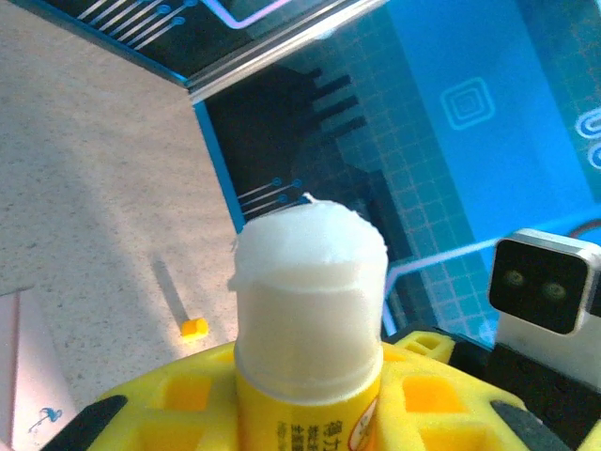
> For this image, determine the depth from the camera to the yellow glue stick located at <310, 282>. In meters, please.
Approximately 0.047 meters
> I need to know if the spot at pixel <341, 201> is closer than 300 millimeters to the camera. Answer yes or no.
No
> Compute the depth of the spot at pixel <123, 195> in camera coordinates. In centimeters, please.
Approximately 46.5 centimeters
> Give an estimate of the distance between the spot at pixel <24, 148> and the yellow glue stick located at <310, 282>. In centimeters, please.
Approximately 42.8 centimeters
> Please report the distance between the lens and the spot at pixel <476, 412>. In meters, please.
Approximately 0.060 meters
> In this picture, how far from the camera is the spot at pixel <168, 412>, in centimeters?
Approximately 6.2 centimeters
